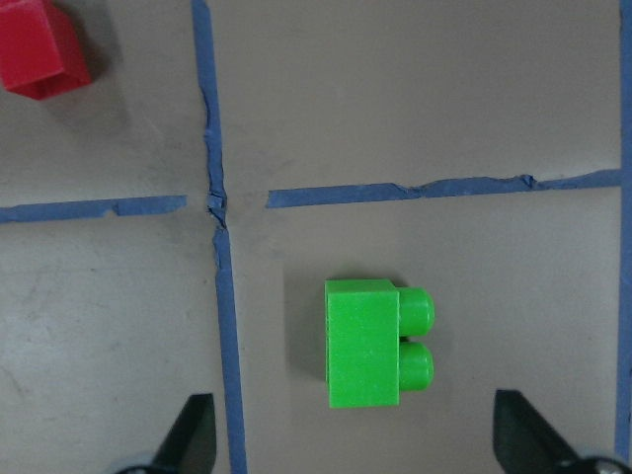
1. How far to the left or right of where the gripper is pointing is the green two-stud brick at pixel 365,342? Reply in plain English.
Probably 1.3 cm right.
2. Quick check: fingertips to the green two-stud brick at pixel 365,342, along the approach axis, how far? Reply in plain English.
The green two-stud brick at pixel 365,342: 8.0 cm.
